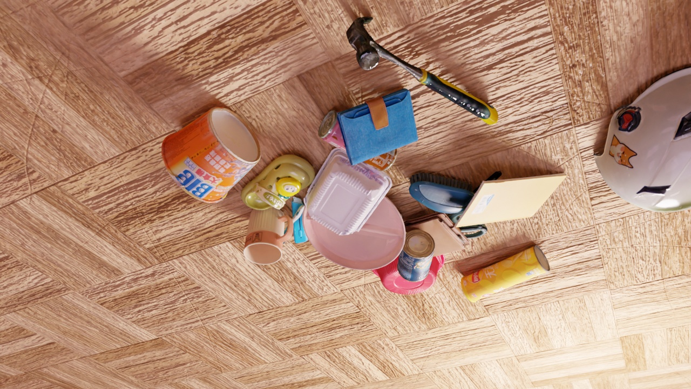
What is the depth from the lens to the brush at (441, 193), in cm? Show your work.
Edges: (410, 178), (473, 196)
Real span parallel to the image plane ≈ 13.4 cm
Span in the image = √((473 - 410)² + (196 - 178)²) = 66 px
Focal length ≈ 500 px
Distance = focal length × real span / span in the image = 500 × 13.4 / 66 = 101.5 cm
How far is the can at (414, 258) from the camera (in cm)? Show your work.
Edges: (424, 231), (408, 280)
Real span parallel to the image plane ≈ 11.7 cm
Span in the image = √((424 - 408)² + (280 - 231)²) = 52 px
Distance = focal length × real span / span in the image = 500 × 11.7 / 52 = 112.5 cm
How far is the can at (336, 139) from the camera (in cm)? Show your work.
Edges: (322, 120), (392, 165)
Real span parallel to the image plane ≈ 15.3 cm
Span in the image = √((392 - 322)² + (165 - 120)²) = 83 px
Distance = focal length × real span / span in the image = 500 × 15.3 / 83 = 92.2 cm
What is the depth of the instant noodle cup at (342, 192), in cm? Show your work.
Edges: (367, 164), (327, 228)
Real span parallel to the image plane ≈ 15.1 cm
Span in the image = √((367 - 327)² + (228 - 164)²) = 75 px
Distance = focal length × real span / span in the image = 500 × 15.1 / 75 = 100.7 cm
